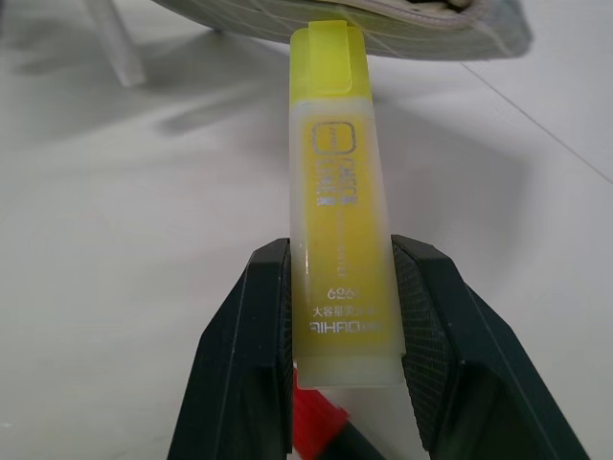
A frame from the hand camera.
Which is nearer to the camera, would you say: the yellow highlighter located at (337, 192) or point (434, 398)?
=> Point (434, 398), it seems.
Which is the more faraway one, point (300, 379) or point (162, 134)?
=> Point (162, 134) is more distant.
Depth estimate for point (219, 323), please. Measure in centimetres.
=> It's roughly 6.5 centimetres from the lens.
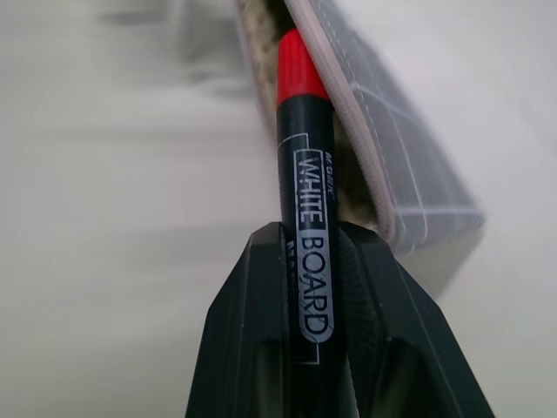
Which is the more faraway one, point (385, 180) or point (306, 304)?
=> Point (385, 180) is more distant.
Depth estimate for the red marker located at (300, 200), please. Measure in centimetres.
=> It's roughly 9.0 centimetres from the lens.
